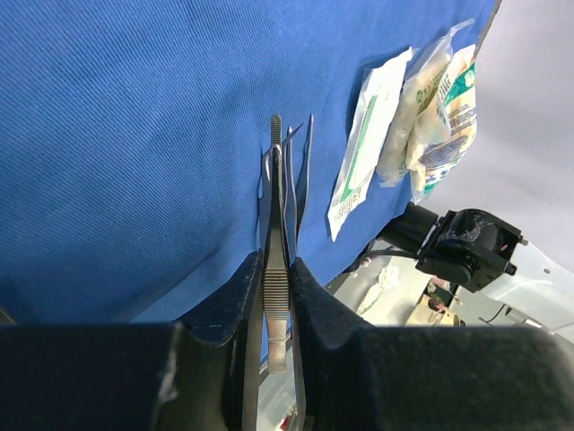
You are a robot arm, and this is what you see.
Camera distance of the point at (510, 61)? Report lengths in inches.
About 21.0 in.
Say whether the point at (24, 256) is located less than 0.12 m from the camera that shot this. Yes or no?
yes
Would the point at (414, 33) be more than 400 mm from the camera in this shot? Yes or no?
no
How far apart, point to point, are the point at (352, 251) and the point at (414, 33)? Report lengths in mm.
I'd say 203 mm.
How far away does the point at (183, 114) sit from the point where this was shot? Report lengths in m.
Looks like 0.096 m.
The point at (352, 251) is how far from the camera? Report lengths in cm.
Depth: 35.1 cm.
